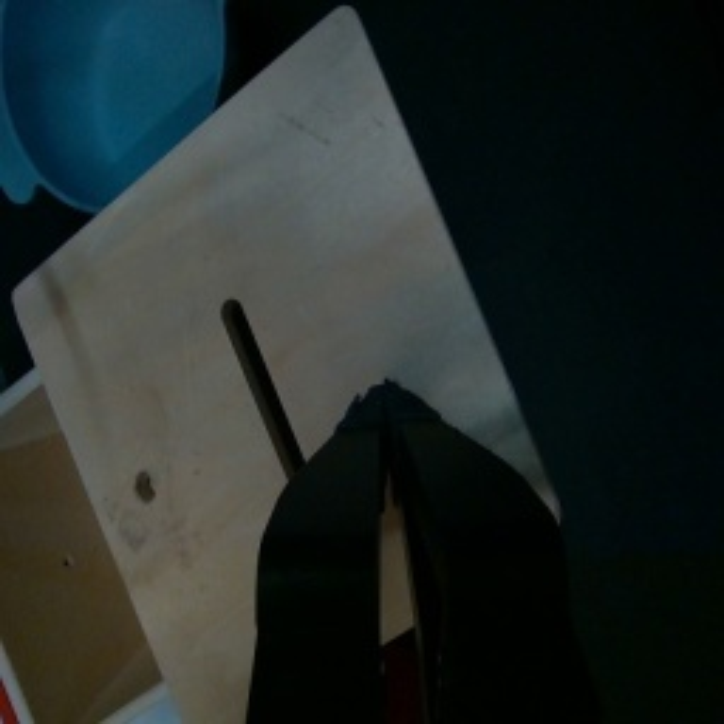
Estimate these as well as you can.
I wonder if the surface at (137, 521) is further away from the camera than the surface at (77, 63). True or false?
false
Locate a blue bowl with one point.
(114, 86)
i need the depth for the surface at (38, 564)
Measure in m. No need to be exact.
about 0.22 m
